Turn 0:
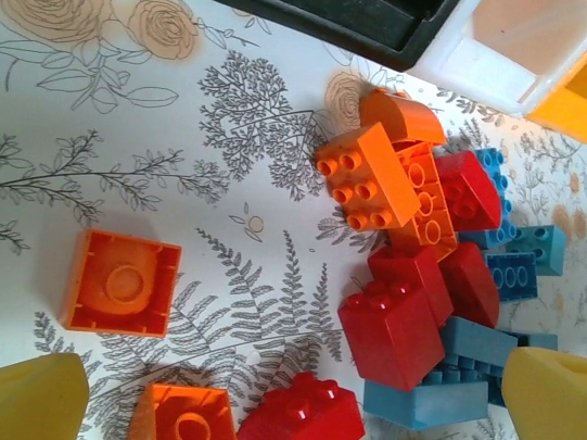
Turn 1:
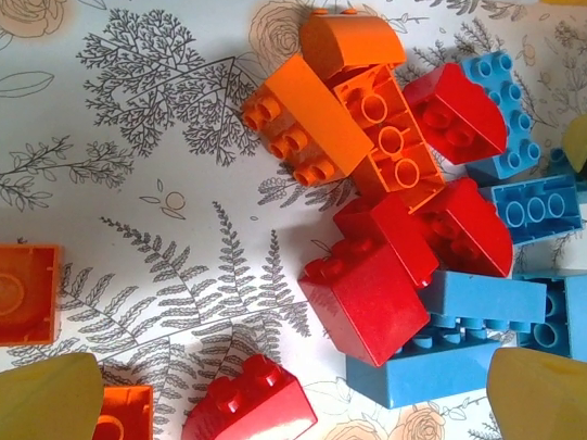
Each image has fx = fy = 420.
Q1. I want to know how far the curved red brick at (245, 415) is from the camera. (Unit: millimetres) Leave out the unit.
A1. 143

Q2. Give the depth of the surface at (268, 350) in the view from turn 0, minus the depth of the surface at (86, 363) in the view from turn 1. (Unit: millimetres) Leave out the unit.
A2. 100

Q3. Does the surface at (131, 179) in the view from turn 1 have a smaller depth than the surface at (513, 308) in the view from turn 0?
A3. Yes.

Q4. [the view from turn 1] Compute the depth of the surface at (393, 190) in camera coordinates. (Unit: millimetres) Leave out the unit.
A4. 189

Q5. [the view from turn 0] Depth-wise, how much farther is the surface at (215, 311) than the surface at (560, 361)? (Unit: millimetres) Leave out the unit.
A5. 92

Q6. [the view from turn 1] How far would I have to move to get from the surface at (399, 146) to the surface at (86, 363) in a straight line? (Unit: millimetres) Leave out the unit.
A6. 149

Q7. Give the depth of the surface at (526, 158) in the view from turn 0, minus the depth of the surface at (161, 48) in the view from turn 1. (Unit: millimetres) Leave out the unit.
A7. 178

